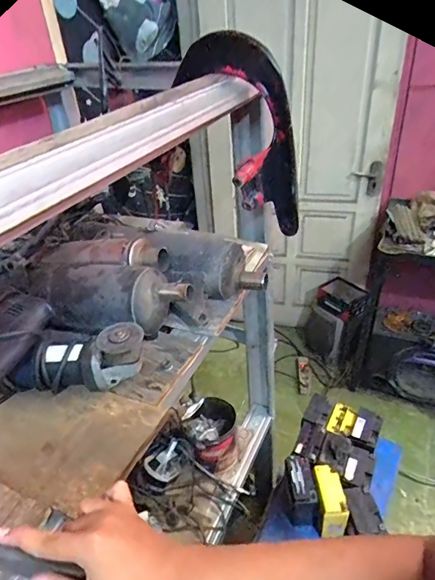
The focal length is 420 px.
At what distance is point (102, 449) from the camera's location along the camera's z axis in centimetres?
55.0

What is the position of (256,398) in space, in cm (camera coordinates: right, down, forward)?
(12.1, 33.3, 128.4)

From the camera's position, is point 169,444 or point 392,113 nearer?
point 169,444

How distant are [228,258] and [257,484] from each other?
3.529 ft

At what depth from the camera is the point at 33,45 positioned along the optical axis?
3.441 ft

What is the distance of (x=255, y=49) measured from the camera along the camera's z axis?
602mm

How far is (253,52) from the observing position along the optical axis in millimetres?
608

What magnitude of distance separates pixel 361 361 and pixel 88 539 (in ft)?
5.426

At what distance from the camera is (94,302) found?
2.142 ft

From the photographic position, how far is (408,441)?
1.588 m

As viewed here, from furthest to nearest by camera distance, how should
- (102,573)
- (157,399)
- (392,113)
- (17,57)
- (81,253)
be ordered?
(392,113) → (17,57) → (81,253) → (157,399) → (102,573)

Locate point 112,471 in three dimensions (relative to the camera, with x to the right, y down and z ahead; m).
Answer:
(-0.131, 0.226, 0.521)

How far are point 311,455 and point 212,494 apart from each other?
0.273m

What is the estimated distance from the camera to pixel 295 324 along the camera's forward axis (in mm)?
2302

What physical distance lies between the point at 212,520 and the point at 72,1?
4.989ft

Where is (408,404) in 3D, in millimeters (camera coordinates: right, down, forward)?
(810, 487, 1771)

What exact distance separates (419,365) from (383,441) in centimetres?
67.8

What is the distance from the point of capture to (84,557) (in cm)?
35.4

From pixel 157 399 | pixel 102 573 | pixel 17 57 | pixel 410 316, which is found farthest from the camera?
pixel 410 316

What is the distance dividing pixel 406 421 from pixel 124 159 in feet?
5.310

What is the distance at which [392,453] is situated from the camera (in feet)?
3.568

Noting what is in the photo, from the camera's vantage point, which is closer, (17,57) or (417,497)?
(17,57)

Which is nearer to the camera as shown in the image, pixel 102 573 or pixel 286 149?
pixel 102 573
